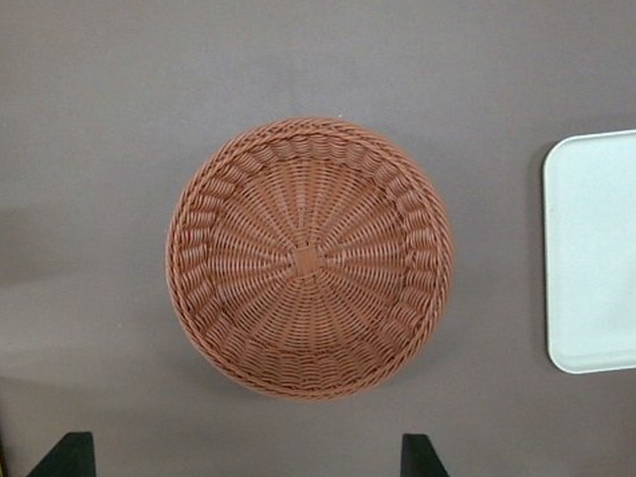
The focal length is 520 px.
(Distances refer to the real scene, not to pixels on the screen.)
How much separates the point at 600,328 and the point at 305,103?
417 millimetres

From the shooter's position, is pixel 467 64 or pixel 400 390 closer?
pixel 467 64

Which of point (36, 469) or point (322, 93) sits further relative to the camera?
point (322, 93)

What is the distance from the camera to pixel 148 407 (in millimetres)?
600

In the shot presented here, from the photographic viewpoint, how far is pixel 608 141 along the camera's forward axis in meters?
0.58

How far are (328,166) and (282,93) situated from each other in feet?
0.30

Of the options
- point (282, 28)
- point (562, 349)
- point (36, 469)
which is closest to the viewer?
point (36, 469)

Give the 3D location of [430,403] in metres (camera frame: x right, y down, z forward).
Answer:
(0.131, 0.195, 0.607)

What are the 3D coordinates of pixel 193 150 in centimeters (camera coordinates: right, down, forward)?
(-13.6, -9.5, 56.9)

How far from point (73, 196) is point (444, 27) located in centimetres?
44.0

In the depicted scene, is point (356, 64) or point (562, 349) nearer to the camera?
point (356, 64)

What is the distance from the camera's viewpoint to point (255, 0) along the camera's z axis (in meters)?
0.56

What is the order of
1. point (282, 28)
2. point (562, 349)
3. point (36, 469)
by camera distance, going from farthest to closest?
1. point (562, 349)
2. point (282, 28)
3. point (36, 469)

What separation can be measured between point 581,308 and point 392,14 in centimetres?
38.4

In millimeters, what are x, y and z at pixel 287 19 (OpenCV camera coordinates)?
(-32, -228, 558)

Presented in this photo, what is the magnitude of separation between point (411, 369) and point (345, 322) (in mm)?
99

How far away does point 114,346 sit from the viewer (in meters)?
0.59

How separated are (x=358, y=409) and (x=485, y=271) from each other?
0.22 m

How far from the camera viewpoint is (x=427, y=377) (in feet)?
1.98

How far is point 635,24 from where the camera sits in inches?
22.34

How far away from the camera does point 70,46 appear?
55.5cm

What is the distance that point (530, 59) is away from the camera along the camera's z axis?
1.865 feet

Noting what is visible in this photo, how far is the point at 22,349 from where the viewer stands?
588 mm
